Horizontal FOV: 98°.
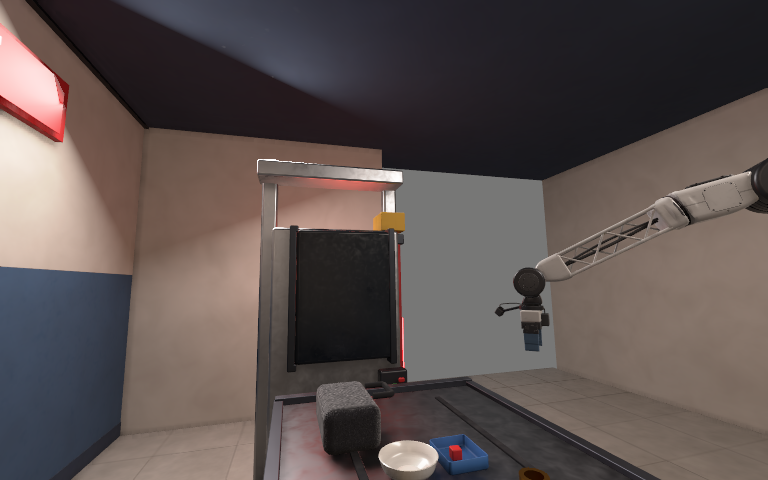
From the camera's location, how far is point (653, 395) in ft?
11.794

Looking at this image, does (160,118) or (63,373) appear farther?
(160,118)

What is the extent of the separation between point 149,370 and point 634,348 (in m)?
5.044

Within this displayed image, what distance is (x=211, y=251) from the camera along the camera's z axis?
330.4 centimetres

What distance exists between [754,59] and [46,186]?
4816mm

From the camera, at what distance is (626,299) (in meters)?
3.903

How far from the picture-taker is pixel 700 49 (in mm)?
2304

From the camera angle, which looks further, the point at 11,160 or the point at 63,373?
the point at 63,373

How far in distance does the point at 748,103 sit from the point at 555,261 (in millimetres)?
3493

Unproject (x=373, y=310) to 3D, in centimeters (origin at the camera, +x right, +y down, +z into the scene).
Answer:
(-6.2, 41.3, 195.8)

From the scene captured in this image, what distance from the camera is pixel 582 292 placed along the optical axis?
14.736 feet

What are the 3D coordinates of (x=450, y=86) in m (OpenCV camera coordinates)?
(0.536, -1.237, 2.691)

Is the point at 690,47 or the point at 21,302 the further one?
the point at 690,47

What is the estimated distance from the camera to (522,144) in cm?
385.6

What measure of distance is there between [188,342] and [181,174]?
1.636 metres

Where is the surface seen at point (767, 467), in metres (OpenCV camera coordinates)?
(2.612, 1.550, 2.275)

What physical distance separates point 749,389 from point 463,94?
3.499 metres

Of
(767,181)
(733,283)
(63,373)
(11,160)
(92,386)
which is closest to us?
(767,181)

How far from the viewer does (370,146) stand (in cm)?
384.3

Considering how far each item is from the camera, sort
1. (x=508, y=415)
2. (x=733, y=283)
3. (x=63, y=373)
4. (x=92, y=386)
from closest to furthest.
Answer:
(x=508, y=415), (x=63, y=373), (x=92, y=386), (x=733, y=283)

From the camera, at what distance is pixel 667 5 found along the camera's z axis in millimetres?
1928

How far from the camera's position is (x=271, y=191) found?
2.190m

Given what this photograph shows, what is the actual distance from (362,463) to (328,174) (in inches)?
63.69
